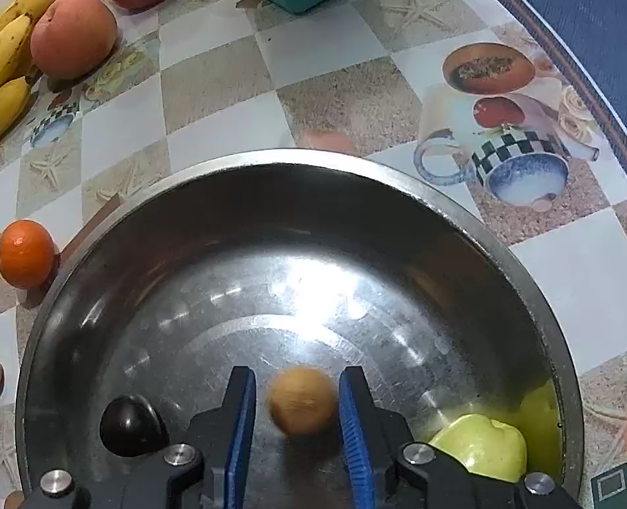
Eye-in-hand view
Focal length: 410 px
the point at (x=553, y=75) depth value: 179 millimeters
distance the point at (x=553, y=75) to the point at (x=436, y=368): 169 millimeters
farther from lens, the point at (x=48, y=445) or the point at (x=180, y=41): The point at (x=180, y=41)
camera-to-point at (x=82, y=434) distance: 163 millimeters
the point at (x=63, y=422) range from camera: 159 millimeters
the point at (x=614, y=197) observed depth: 154 millimeters
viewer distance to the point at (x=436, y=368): 149 millimeters
